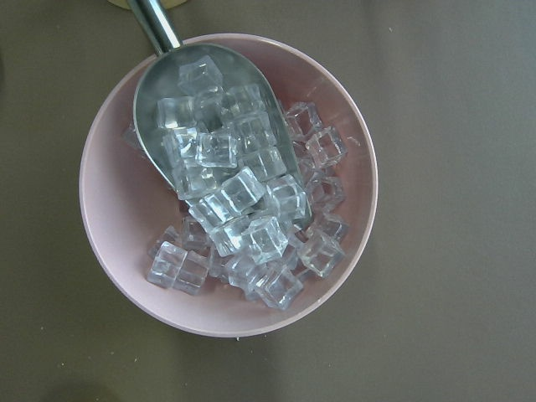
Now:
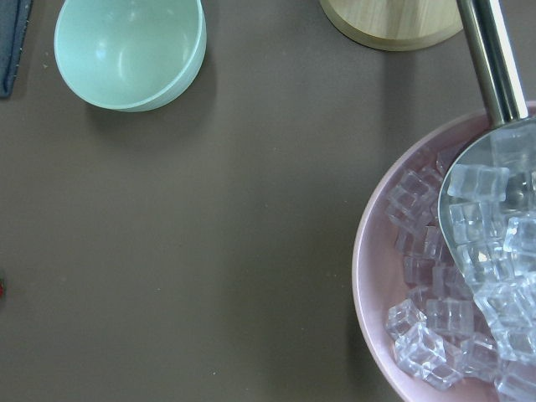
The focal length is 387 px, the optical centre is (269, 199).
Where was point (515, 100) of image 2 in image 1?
[165, 33]
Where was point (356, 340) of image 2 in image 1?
hidden
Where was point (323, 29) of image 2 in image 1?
out of view
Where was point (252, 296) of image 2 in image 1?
[64, 253]
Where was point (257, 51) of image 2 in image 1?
[33, 27]
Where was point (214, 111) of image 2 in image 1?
[4, 90]
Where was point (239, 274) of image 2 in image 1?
[49, 236]
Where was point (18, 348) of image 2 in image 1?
out of view
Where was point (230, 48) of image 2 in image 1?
[9, 27]
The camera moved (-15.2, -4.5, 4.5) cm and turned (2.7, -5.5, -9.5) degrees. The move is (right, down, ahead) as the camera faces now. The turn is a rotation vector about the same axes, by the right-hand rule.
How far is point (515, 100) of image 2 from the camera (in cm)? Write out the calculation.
In image 1: (165, 33)
Lens distortion: small
Corrected for the turn = (165, 33) rotated by (-2.7, 5.5, 9.5) degrees = (231, 46)
Shift in x = 231 − 515 = -284 px
Pixels from centre = 231 − 269 = -38 px
Depth = (focal length × move right − pixels from centre × move ahead) ÷ shift = (387 × (-15.2) − (-38) × 4.5) ÷ (-284) = (-5882.4 − (-171)) ÷ (-284) = -5711.4 ÷ (-284) = 20.1 cm
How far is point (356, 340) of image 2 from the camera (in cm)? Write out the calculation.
In image 1: hidden, so can't triangulate
Estimated depth ≈ 31.9 cm
